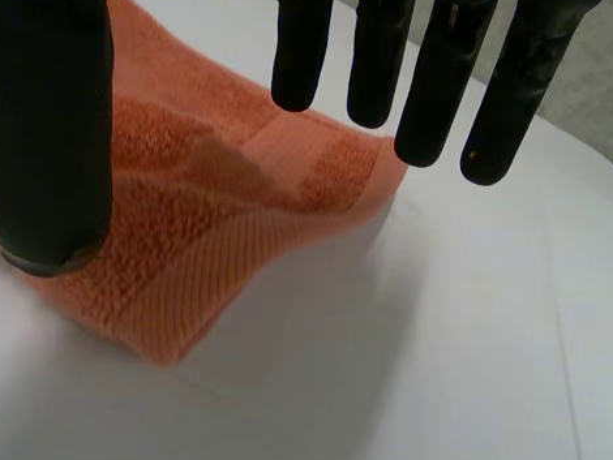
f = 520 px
Input: distance camera the surface at 239,424
A. 13.9 centimeters
B. 7.0 centimeters
Output: A.
Input: In the actual world, the surface at 155,452 is how far from the surface at 437,442?
A. 2.7 centimeters
B. 8.9 centimeters
C. 4.9 centimeters
Output: B.
Input: What is the Euclidean distance between the surface at 24,293 and the surface at 5,458?
A. 2.4 centimeters
B. 4.6 centimeters
Output: B.
Input: How far does the camera sit from the surface at 5,458?
A. 5.6 centimeters
B. 10.9 centimeters
Output: B.
Input: the surface at 288,344 or the surface at 24,293 nearer to camera
A. the surface at 24,293
B. the surface at 288,344
Output: A.
